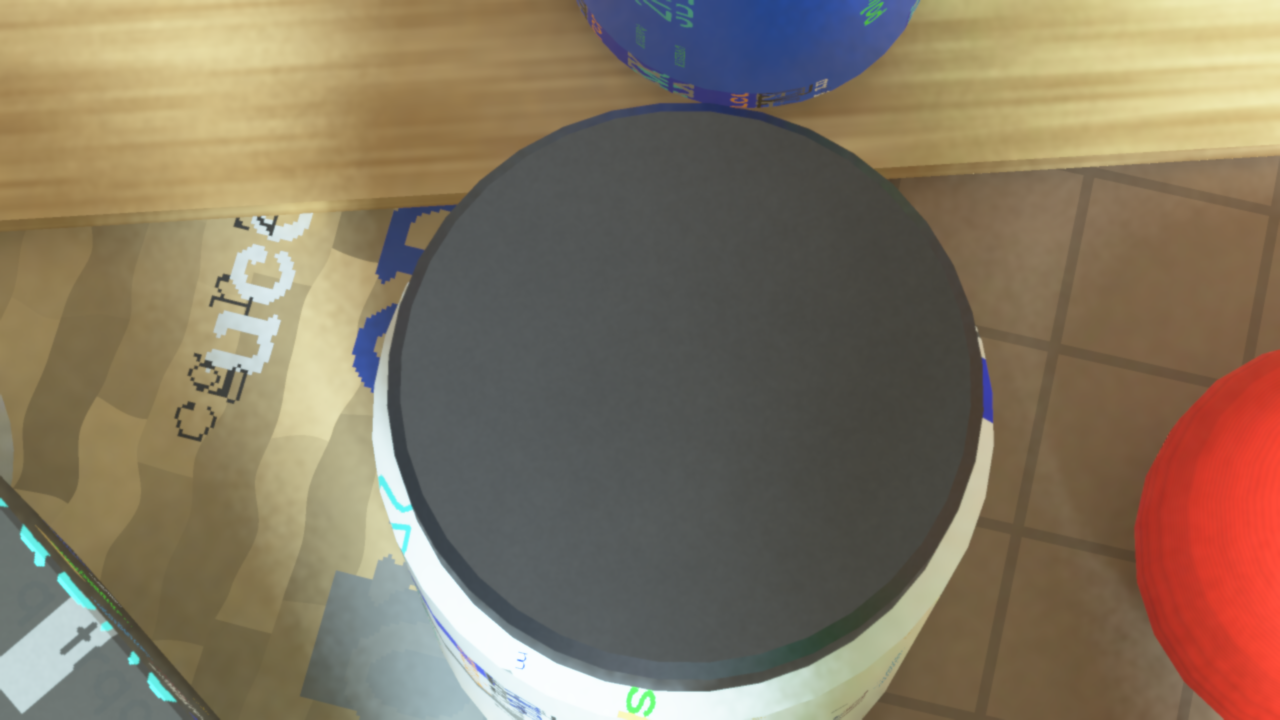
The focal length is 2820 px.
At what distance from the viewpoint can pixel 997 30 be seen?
516 millimetres

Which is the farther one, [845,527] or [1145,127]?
[1145,127]

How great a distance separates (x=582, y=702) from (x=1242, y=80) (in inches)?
7.74

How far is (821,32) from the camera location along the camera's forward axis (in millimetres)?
475

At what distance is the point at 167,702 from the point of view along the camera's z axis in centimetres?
32.7

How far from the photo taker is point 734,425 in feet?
1.250

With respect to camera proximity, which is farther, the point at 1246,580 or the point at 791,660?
the point at 1246,580

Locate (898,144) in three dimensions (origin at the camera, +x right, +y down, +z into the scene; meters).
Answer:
(0.047, -0.039, 0.510)

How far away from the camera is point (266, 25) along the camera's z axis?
0.516 meters

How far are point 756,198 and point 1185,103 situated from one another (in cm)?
15.0

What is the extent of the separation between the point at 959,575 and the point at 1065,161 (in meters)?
0.078

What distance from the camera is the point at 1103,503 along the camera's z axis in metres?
0.502

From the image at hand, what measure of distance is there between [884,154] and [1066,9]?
0.044 meters

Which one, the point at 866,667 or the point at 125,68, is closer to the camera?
the point at 866,667

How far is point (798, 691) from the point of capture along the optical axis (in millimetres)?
390

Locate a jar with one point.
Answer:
[682, 424]

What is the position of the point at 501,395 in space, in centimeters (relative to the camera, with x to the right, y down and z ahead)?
(-1.9, 0.5, 38.2)

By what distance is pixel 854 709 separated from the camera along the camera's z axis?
1.460ft
